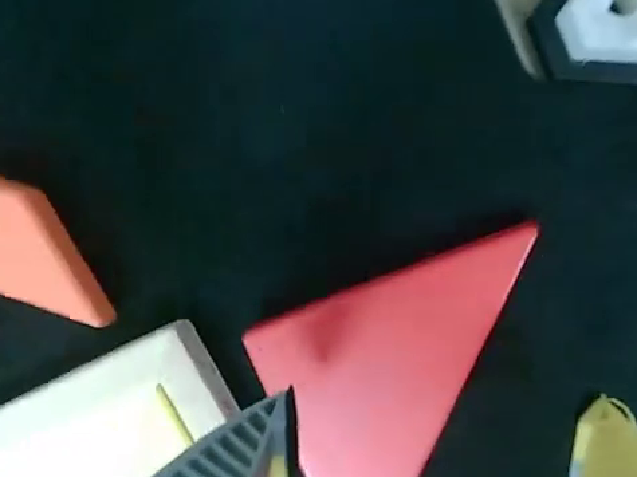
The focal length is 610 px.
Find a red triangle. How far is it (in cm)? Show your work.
Location: (377, 357)
Opposite edges: (270, 320), (451, 408)
Size in pixels = √((451 − 270)² + (408 − 320)²) = 201 px
Actual size ≈ 4.8 cm
Depth = focal length × actual size ÷ size in pixels = 610 × 4.8 ÷ 201 = 14.6 cm
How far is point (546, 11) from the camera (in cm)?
11.2
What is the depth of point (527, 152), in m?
0.12
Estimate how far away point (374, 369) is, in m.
0.14
